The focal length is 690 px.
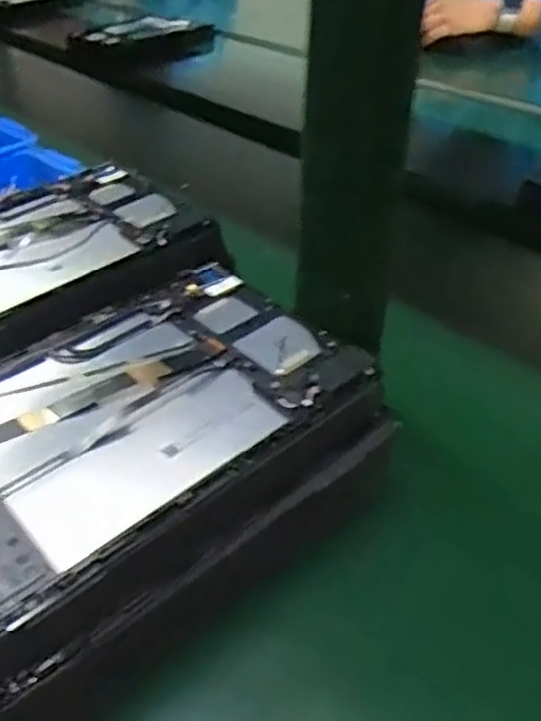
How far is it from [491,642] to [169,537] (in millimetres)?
390

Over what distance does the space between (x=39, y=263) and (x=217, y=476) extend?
0.795 ft

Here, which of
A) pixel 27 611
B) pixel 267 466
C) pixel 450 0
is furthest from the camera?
pixel 450 0

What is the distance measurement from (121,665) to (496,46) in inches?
48.70

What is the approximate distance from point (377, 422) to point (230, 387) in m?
0.084

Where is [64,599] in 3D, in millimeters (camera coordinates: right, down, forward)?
(-82, 94, 280)

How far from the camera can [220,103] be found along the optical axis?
6.168ft

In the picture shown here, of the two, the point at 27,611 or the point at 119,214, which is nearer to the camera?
the point at 27,611

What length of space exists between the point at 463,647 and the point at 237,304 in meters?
0.359

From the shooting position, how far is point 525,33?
1189mm

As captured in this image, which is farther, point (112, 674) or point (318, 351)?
point (318, 351)

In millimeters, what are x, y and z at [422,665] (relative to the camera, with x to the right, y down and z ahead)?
(122, 245, 587)

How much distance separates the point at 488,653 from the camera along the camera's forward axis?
59.0 centimetres

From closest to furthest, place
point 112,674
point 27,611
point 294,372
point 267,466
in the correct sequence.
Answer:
1. point 27,611
2. point 112,674
3. point 267,466
4. point 294,372

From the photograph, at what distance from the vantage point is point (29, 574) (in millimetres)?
280

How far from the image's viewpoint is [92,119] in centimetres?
145.0

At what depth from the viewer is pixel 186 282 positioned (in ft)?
1.462

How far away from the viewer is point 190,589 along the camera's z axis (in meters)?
0.322

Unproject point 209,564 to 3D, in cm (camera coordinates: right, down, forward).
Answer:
(-2.9, 9.3, 32.5)

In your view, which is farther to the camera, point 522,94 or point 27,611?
point 522,94

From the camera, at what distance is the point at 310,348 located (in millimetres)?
396

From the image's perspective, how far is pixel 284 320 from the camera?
1.364ft

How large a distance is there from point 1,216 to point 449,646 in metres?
0.500
